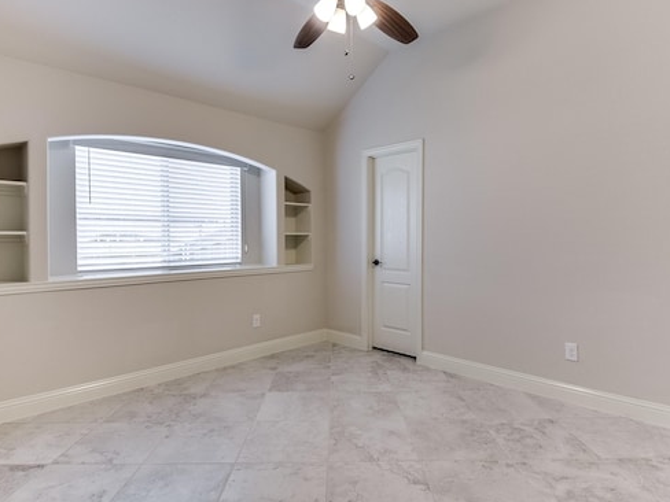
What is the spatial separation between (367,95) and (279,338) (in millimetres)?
2796

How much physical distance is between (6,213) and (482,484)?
11.6 ft

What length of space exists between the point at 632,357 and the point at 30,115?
4.45 meters

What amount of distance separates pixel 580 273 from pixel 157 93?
3.69m

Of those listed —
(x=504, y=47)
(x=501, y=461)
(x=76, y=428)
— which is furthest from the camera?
(x=504, y=47)

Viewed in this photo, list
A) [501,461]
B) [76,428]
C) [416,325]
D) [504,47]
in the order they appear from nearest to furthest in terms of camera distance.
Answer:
[501,461]
[76,428]
[504,47]
[416,325]

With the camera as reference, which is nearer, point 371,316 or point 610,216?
point 610,216

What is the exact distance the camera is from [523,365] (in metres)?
3.08

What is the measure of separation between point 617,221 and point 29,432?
4.09m

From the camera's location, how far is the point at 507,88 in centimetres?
306

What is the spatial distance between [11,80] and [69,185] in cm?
81

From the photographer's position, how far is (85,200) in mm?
3254

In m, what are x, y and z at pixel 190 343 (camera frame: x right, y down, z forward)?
(-1.32, 0.84, 3.60)

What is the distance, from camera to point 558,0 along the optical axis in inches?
109

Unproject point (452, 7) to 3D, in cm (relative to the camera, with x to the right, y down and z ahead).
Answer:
(97, -200, 309)

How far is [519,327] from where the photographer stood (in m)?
3.10

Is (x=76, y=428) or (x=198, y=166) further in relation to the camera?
(x=198, y=166)

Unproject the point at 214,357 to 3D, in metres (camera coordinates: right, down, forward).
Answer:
(-1.14, 1.00, 3.74)

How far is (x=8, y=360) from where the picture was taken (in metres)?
2.71

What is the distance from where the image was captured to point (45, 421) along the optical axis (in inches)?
106

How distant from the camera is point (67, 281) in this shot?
2.93 metres

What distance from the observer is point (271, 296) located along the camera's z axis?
4.21 metres

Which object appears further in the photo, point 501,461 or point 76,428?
point 76,428
